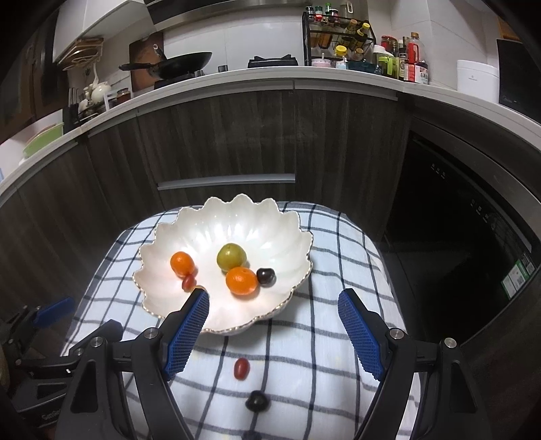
the dark cherry at pixel (257, 401) distance from viewpoint - 17.2 cm.
true distance the white scalloped bowl at pixel (271, 220) to the dark cherry at pixel (257, 401) - 29.4 cm.
point-to-point distance the point at (235, 79)–the red grape tomato at pixel (242, 368) - 69.0 cm.
farther of the white scalloped bowl at pixel (271, 220) and the point at (407, 290) - The point at (407, 290).
estimated 3D distance, the point at (339, 92) to the point at (398, 373) - 69.6 cm.
farthest of the point at (172, 147) and the red grape tomato at pixel (242, 368) - The point at (172, 147).
camera depth of the point at (235, 79) - 49.4 cm.
the point at (326, 183) vs the point at (398, 373) farther - The point at (326, 183).
